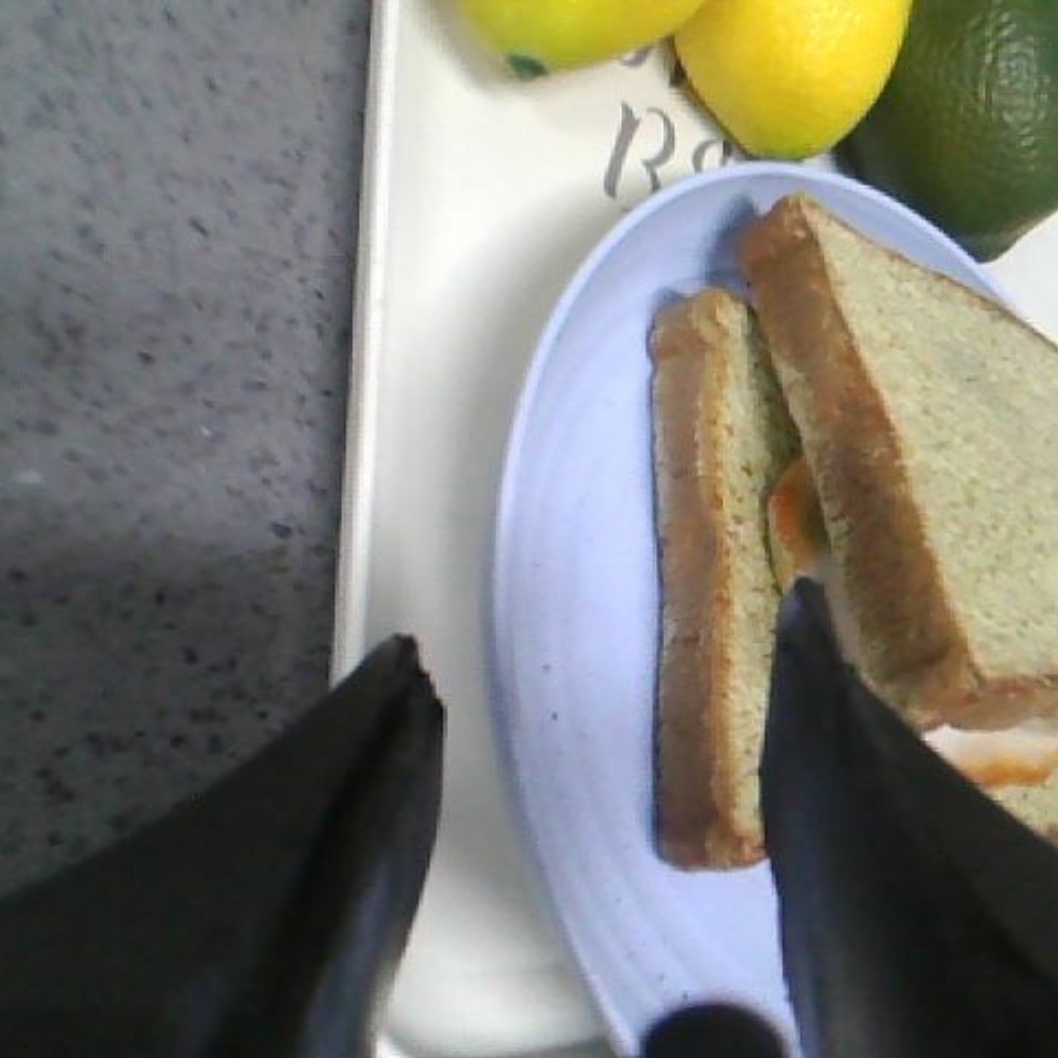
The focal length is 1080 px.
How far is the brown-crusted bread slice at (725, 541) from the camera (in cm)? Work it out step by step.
True size ≈ 11.4 cm
Edges: (722, 291), (730, 864)
Apparent size = √((730 − 722)² + (864 − 291)²) = 573 px
Distance = focal length × true size ÷ apparent size = 1080 × 11.4 ÷ 573 = 21.5 cm
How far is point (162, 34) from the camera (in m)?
0.195
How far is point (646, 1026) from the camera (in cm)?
19.0
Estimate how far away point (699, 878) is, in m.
0.213
